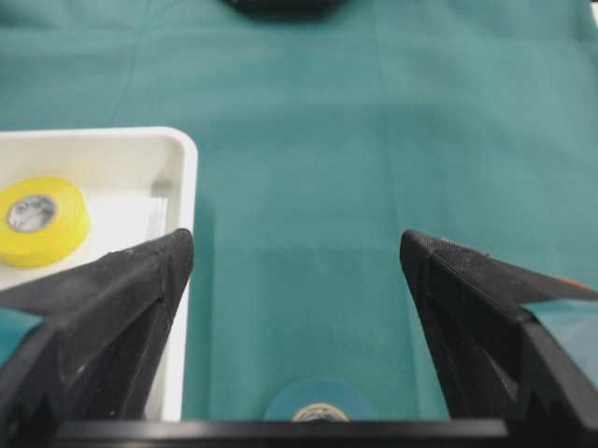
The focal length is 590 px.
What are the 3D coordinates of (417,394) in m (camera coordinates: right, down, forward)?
(0.081, 0.112, 0.379)

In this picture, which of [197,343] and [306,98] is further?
[306,98]

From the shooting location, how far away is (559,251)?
44.9cm

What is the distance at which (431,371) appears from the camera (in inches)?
15.31

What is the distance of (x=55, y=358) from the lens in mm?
90

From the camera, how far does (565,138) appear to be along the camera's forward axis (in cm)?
52.2

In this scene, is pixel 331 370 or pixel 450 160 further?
pixel 450 160

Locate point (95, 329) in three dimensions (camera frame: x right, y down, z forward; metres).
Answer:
(-0.034, 0.019, 0.103)

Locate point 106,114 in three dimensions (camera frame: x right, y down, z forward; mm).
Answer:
(-164, -94, 530)

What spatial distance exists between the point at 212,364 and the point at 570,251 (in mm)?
279

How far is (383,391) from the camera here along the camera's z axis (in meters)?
0.38

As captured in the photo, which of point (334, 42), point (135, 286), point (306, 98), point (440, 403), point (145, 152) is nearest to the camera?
point (135, 286)

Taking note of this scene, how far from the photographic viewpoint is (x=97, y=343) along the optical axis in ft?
0.34

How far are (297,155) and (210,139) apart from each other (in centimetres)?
7.7

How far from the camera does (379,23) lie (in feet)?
2.02

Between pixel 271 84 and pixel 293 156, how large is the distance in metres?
0.09

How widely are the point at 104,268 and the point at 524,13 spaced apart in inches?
24.33

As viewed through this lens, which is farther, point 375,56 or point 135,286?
point 375,56

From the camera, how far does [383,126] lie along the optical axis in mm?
527

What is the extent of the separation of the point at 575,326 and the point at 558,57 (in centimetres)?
57.1

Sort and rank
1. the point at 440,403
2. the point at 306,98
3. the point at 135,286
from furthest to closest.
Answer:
the point at 306,98 → the point at 440,403 → the point at 135,286

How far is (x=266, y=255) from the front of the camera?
443mm

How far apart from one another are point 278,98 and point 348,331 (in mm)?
240
